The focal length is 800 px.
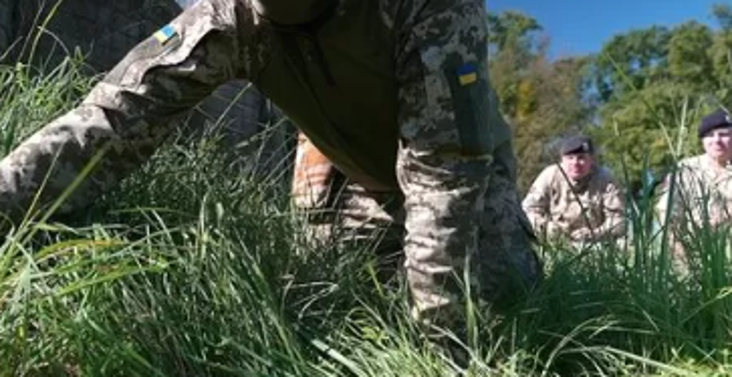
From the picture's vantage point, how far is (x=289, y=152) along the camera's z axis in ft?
10.4

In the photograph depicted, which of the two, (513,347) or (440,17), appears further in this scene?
(440,17)

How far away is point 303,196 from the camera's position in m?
2.80

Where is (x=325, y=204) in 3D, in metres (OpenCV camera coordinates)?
(-0.15, 0.06, 2.79)

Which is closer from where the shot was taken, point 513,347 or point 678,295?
point 513,347

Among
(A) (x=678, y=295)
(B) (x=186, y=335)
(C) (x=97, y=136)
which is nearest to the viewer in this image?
(B) (x=186, y=335)

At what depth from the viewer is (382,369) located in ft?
5.03

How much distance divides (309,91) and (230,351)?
1.04m

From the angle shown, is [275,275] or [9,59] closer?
[275,275]

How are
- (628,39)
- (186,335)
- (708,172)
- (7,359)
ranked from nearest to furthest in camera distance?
(7,359), (186,335), (708,172), (628,39)

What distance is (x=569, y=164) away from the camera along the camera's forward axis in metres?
5.36

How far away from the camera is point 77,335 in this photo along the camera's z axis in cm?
130

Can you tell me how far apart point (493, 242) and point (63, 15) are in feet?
11.9

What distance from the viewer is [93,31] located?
16.6 ft

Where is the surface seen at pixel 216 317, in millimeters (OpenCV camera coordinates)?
(-308, 265, 1615)

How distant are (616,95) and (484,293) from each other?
21.0 meters

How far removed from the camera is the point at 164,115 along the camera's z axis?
2.01 meters

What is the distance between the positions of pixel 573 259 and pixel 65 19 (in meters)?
3.68

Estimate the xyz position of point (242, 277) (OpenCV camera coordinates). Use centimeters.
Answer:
(-28, 20, 177)

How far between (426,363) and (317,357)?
0.81 feet

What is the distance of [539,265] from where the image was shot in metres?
2.60

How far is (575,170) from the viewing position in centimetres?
525

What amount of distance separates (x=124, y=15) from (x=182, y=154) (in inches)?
131
